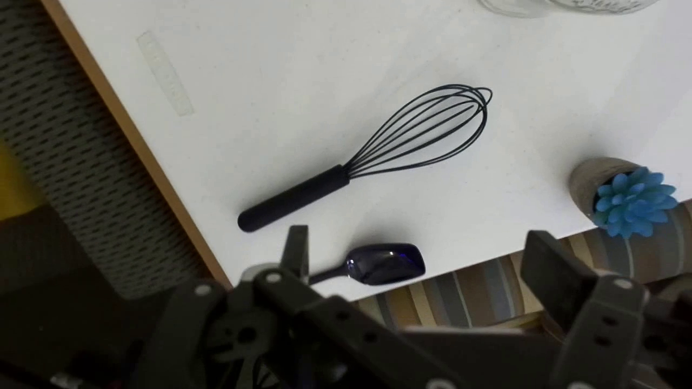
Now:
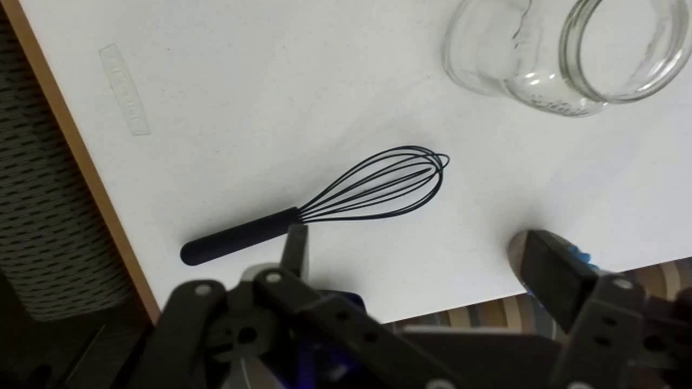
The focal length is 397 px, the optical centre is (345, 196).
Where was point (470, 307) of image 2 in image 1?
hidden
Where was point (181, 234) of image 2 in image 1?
[236, 205]
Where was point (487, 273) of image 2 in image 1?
[548, 212]
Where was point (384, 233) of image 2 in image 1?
[433, 181]
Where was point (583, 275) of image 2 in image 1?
on the gripper
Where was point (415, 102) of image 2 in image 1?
[449, 38]
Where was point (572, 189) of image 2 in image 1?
[636, 109]
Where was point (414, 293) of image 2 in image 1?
[471, 239]
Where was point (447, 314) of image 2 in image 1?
[510, 259]
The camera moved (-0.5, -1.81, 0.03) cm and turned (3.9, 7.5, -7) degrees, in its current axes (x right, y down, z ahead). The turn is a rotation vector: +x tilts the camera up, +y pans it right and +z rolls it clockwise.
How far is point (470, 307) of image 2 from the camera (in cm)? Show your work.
In image 1: hidden, so can't triangulate
Depth ≈ 50.9 cm
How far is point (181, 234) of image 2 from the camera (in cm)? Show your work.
In image 1: (236, 205)
Lens distortion: small
Without the rotation = (236, 205) rotated by (-3.9, -7.5, 7) degrees = (175, 216)
Parallax in y = 216 − 234 = -18 px
Pixels from centre = 216 − 196 = 20 px
Depth = (focal length × move down − pixels from centre × move ahead) / parallax = (397 × (-1.81) − 20 × 0.03) / (-18) = (-718.57 − 0.6) / (-18) = -719.17 / (-18) = 40.0 cm
